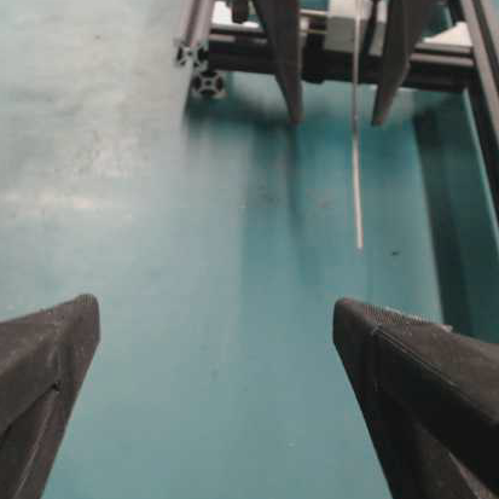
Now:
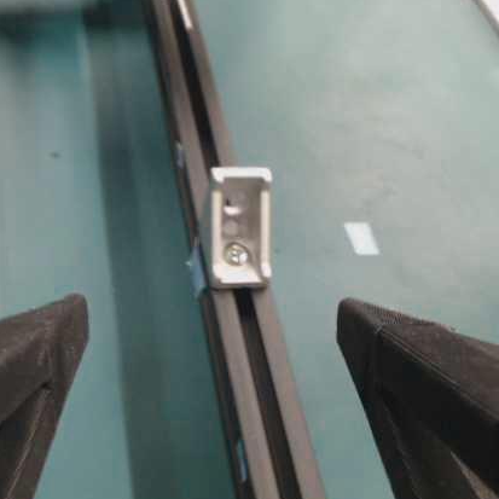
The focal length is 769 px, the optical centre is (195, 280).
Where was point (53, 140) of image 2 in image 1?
[392, 239]
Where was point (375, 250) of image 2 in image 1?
out of view
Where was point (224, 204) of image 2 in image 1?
out of view
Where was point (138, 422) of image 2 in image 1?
out of view
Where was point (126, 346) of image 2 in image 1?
hidden
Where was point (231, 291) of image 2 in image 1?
out of view
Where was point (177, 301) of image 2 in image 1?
out of view
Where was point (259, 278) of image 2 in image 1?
out of view
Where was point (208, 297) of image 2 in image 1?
out of view
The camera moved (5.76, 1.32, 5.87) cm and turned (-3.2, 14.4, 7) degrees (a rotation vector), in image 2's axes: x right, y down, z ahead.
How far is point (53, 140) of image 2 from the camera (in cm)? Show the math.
Match in image 1: (392, 239)
Lens distortion: small
With the camera's turn undone = (392, 239) rotated by (3.2, -14.4, -7) degrees = (187, 186)
Parallax in x = 187 − 53 = 134 px
Pixels from centre = 187 − 195 = -8 px
Depth = (focal length × move right − pixels from centre × move ahead) / parallax = (769 × 5.76 − (-8) × 5.87) / 134 = (4429.44 − (-46.96)) / 134 = 4476.4 / 134 = 33.4 cm
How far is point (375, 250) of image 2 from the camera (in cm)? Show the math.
Match in image 1: out of view, so can't triangulate
Depth ≈ 31.8 cm
